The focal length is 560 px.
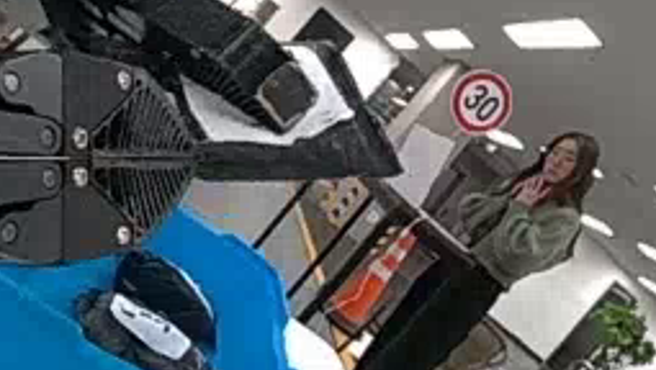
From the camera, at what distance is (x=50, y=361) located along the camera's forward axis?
1.042ft

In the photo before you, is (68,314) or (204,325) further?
(204,325)

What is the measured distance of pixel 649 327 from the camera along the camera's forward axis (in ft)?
22.41

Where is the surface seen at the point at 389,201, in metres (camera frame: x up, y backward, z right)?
(-0.052, -1.797, 0.202)

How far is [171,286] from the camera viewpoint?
0.53 metres

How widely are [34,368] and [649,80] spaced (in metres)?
4.09

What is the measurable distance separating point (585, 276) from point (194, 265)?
23.799ft

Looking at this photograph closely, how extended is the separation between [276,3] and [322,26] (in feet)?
2.07

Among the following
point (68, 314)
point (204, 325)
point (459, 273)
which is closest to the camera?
point (68, 314)

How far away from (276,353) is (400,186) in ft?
4.60

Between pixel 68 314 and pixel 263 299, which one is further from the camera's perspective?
pixel 263 299

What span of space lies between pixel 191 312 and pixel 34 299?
24.4 cm

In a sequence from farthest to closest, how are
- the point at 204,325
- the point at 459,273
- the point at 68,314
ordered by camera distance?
the point at 459,273
the point at 204,325
the point at 68,314

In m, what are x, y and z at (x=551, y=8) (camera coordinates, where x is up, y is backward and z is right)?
(1.250, -3.788, 1.587)

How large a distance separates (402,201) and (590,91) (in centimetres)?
327.7

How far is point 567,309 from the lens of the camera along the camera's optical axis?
6.91 metres

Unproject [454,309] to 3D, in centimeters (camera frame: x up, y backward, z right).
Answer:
(-43.3, -194.7, 44.2)

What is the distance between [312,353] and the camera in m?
0.75

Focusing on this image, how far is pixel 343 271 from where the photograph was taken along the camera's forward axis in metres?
1.78

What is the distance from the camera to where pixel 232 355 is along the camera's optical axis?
0.52 meters

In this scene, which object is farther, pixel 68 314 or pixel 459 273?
pixel 459 273

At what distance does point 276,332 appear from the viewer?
51.3 centimetres

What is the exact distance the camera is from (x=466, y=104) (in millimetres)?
3626
